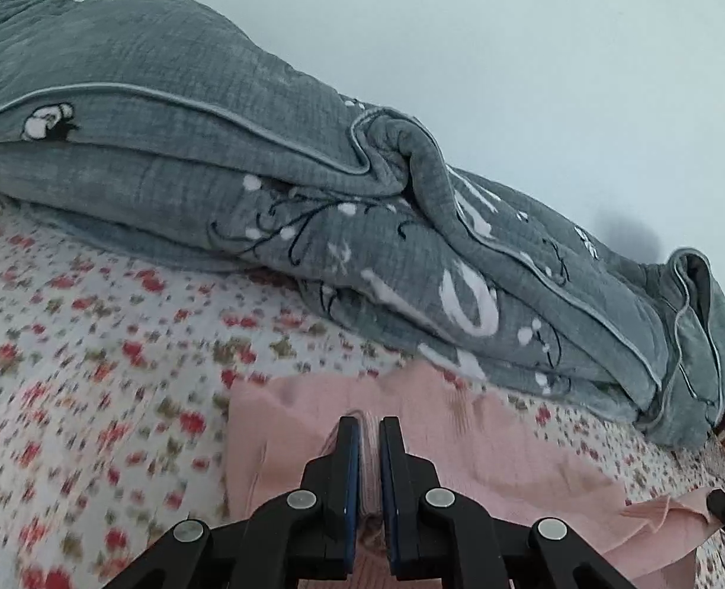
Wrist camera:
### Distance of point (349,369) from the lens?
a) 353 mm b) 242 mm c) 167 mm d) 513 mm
a)

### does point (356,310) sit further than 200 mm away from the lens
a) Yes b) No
a)

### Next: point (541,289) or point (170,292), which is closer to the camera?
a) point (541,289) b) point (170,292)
b)

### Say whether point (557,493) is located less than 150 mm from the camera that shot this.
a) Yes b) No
b)

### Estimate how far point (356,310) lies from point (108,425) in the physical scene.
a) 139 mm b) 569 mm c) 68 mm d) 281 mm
d)

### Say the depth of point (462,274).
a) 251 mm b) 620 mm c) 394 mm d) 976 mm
c)

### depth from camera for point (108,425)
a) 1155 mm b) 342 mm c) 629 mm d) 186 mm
d)

